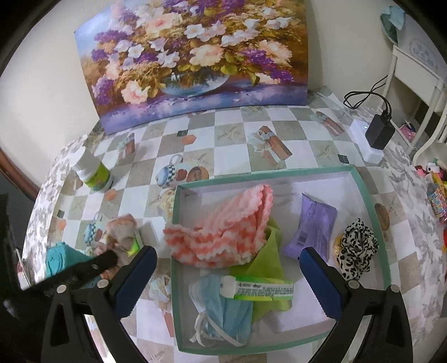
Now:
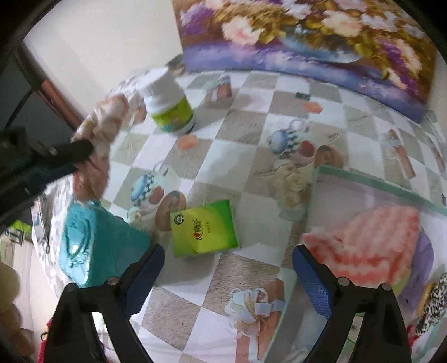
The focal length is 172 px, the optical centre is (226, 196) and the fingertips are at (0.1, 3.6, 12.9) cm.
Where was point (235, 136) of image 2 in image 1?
[137, 181]
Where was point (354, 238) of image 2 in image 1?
[211, 223]
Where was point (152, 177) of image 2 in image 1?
[94, 224]
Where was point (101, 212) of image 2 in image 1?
[67, 247]
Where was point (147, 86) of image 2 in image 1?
[75, 164]
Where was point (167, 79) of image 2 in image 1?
[86, 156]
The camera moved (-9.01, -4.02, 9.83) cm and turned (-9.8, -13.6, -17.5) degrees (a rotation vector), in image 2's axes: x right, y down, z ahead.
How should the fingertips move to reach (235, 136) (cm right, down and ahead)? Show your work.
In image 1: (137, 181)
Lens distortion: too large to triangulate
Estimated depth ≈ 22.6 cm
Right of the camera ≈ 1.2 cm
Down from the camera ≈ -8.3 cm
Offset = (right, down, depth) − fingertips = (1.2, -8.3, 22.6) − (0.1, 3.6, 12.9) = (1.1, -11.9, 9.7) cm
If I closed now, would that point be between the fingertips? no
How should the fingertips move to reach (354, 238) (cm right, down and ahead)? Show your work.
In image 1: (211, 223)
Lens distortion: too large to triangulate
Estimated depth ≈ 12.3 cm
Right of the camera ≈ 11.8 cm
Down from the camera ≈ 3.9 cm
Offset = (right, down, depth) − fingertips = (11.8, 3.9, 12.3) − (0.1, 3.6, 12.9) = (11.7, 0.3, -0.6) cm
If I closed now, would that point be between the fingertips? no
